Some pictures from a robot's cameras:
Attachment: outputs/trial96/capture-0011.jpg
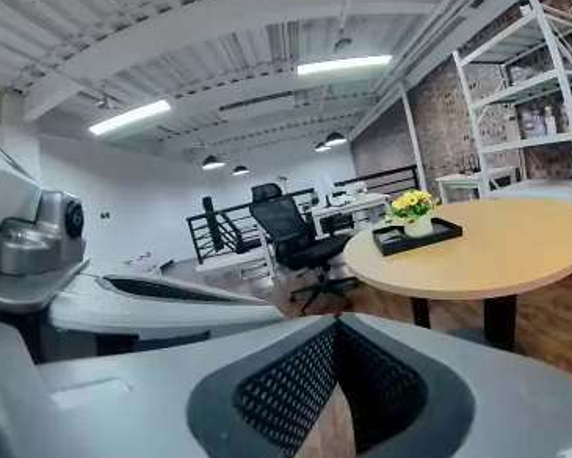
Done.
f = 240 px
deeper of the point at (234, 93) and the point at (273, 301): point at (234, 93)
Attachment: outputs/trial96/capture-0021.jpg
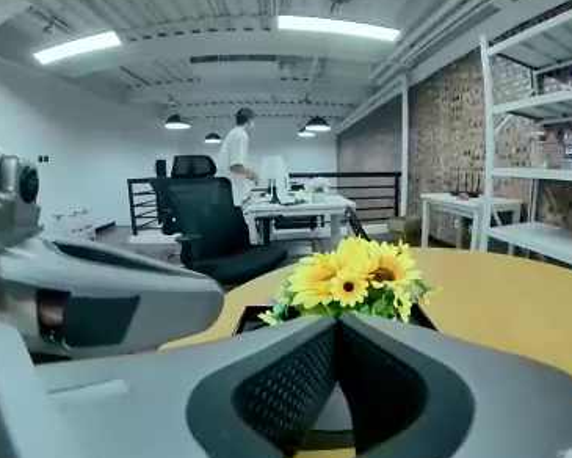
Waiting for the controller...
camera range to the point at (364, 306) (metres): 0.24
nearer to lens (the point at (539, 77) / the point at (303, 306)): point at (303, 306)
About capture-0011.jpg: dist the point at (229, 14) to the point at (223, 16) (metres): 0.06
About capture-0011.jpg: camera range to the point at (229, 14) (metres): 1.66
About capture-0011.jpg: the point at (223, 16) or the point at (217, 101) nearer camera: point at (223, 16)
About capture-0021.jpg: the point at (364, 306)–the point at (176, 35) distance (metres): 3.98
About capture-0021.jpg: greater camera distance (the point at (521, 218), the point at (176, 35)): point at (176, 35)
